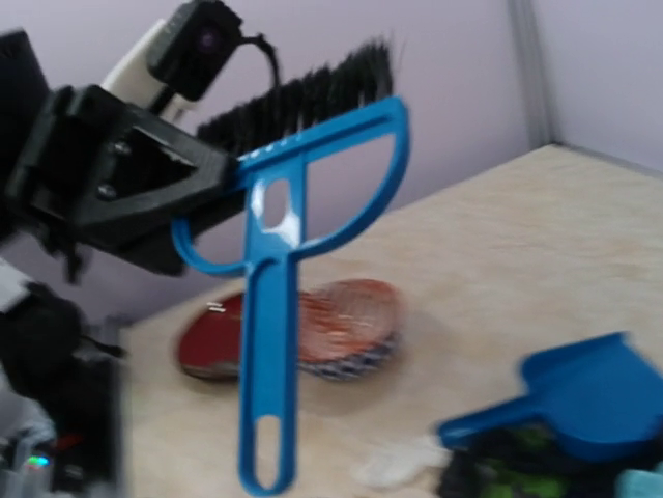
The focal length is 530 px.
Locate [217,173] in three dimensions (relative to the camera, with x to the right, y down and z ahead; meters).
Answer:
(-0.042, -0.029, 0.200)

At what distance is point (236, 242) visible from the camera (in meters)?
0.75

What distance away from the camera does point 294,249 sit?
0.566 feet

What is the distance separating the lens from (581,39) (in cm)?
67.9

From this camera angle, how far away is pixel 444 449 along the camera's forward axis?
1.210 ft

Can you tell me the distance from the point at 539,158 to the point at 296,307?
71.1 centimetres

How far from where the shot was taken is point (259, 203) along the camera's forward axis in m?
0.19

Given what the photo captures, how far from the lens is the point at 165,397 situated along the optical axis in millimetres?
524

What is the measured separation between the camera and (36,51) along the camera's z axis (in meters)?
0.56

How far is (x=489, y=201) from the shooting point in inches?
27.38

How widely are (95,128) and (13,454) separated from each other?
0.45 meters

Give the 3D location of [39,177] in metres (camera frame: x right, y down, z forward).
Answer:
(-0.131, -0.033, 0.223)

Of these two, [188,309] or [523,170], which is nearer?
[188,309]

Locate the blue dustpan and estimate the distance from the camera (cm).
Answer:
(580, 398), 36.5 cm

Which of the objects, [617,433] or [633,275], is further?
[633,275]

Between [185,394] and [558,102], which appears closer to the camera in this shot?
[185,394]

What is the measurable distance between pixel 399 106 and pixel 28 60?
0.751ft

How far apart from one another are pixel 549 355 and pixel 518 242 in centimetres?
21.8
